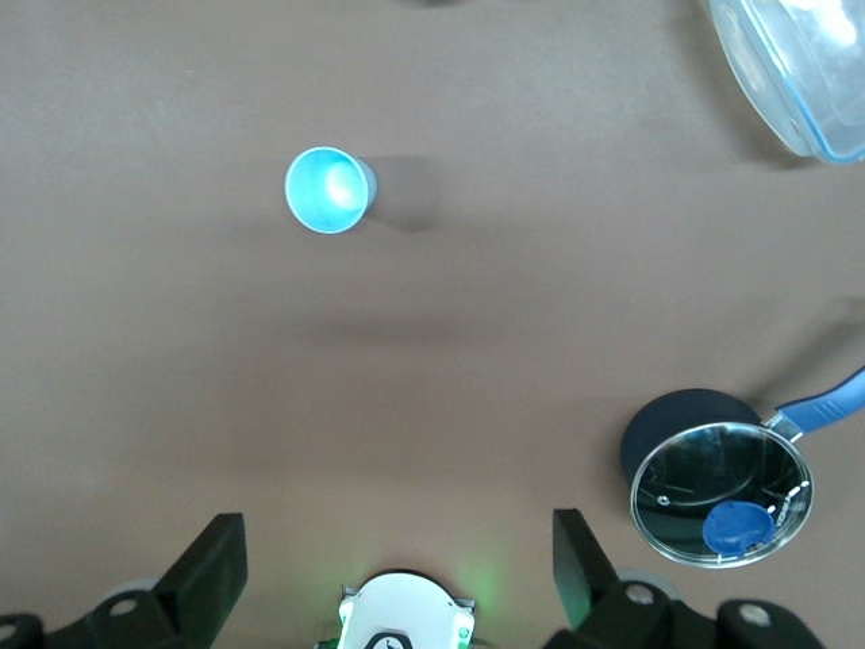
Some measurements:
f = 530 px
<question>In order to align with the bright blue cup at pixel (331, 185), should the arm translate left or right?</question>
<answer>left</answer>
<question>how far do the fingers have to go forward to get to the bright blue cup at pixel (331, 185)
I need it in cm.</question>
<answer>40.4 cm</answer>
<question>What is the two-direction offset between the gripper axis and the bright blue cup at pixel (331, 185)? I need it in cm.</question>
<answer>left 9.4 cm, up 16.1 cm</answer>
